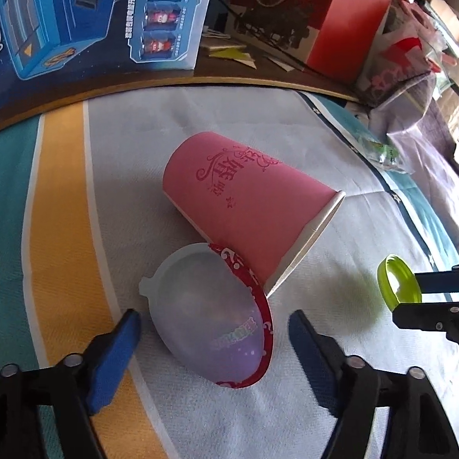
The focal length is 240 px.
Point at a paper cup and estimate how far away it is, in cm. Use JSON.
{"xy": [249, 202], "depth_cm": 10.0}
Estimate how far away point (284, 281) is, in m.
0.15
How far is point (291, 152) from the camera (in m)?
0.22
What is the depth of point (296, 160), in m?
0.22
